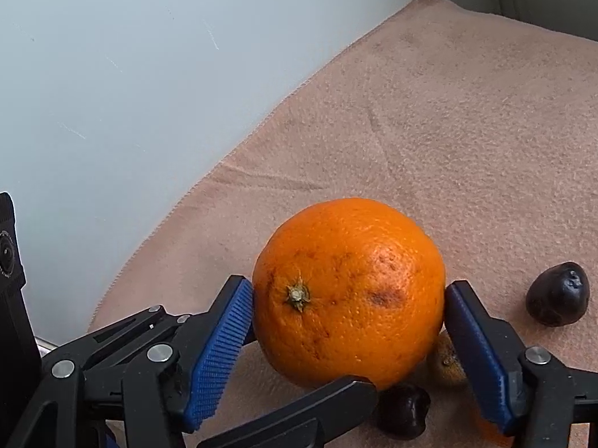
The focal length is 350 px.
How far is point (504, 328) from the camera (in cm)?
8.6
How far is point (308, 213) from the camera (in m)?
0.12
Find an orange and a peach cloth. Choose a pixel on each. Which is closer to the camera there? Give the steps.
Orange: at (349, 290), depth: about 9.8 cm
Peach cloth: at (572, 152), depth: about 15.6 cm
Compare the depths: 9.8 < 15.6
Answer: orange
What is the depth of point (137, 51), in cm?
18.4
